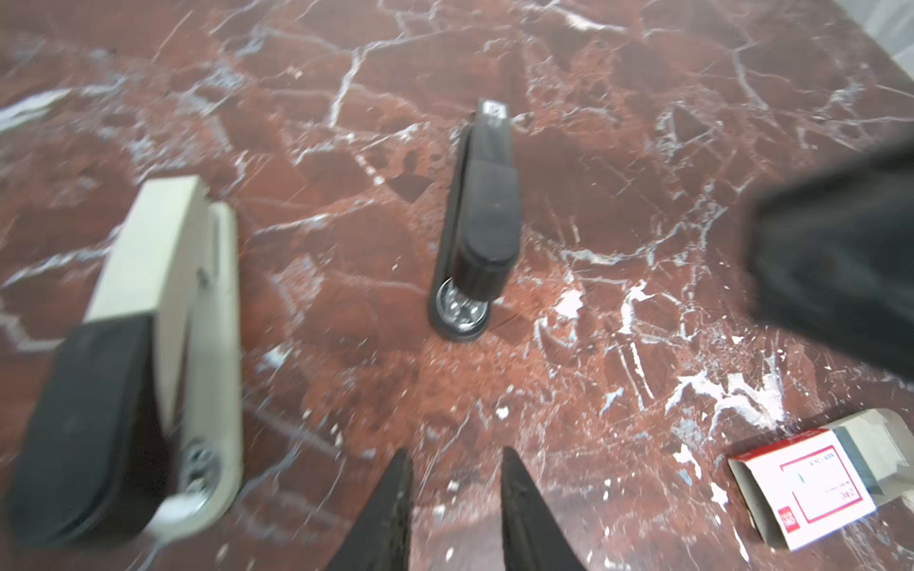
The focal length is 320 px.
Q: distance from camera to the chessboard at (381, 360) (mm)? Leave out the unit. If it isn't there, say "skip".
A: skip
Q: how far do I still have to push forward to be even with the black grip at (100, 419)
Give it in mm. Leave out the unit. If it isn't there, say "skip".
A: 8
